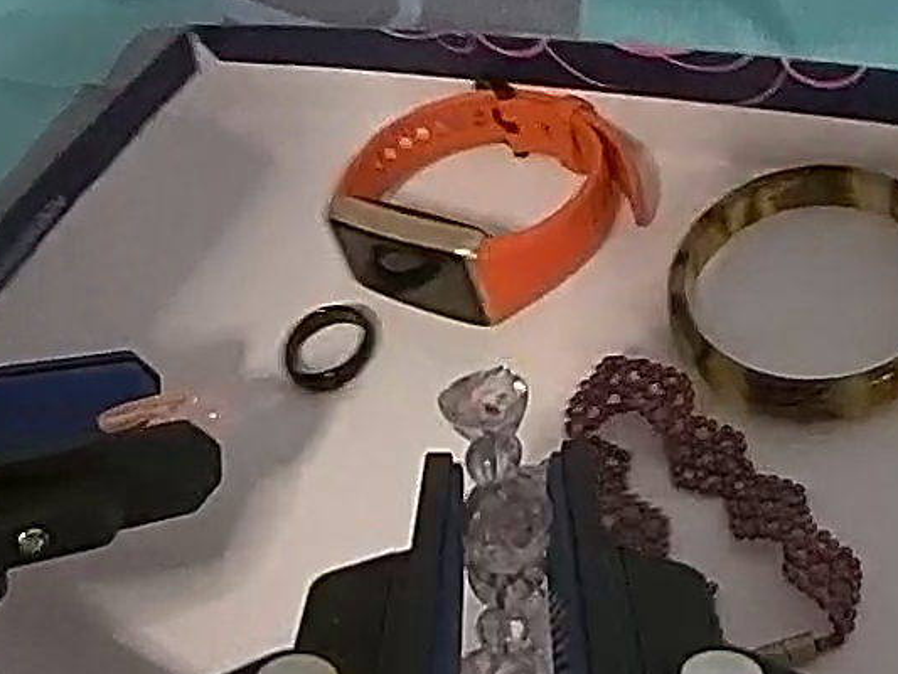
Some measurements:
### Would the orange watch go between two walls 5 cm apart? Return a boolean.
False

